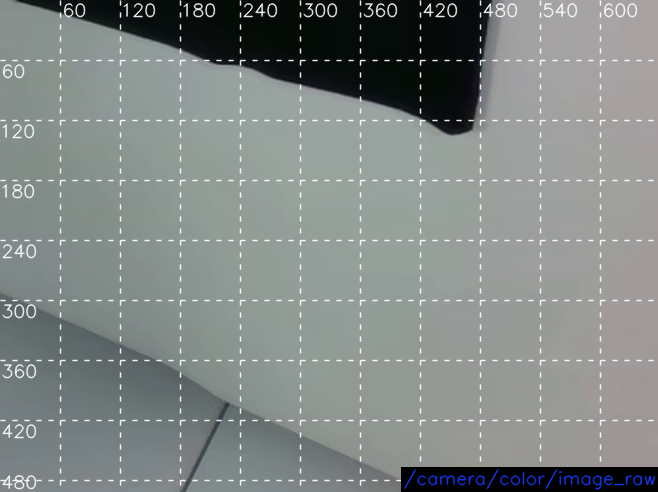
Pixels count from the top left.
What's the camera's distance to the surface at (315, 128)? 0.456 meters from the camera.
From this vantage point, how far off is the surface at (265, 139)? The surface at (265, 139) sits about 0.478 meters away.
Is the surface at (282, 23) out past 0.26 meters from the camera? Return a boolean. True
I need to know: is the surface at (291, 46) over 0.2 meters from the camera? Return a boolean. True
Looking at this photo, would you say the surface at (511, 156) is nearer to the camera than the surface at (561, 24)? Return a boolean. False
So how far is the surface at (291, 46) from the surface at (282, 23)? roughly 0.013 meters
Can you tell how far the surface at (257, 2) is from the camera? The surface at (257, 2) sits about 0.393 meters away.
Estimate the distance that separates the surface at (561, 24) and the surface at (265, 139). That's roughly 0.169 meters.
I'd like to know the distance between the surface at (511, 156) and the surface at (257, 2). roughly 0.119 meters
